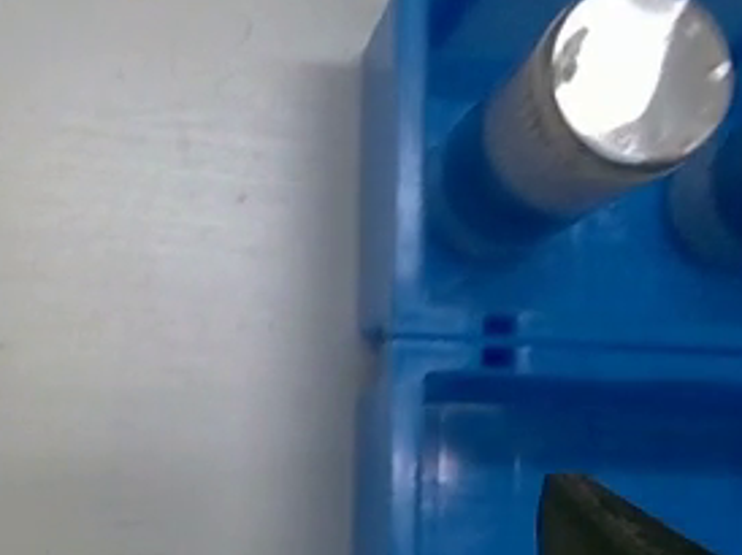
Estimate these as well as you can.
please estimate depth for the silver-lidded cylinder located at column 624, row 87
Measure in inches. The depth is 12.4 in.
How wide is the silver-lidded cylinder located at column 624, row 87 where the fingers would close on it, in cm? Around 5.2 cm across.
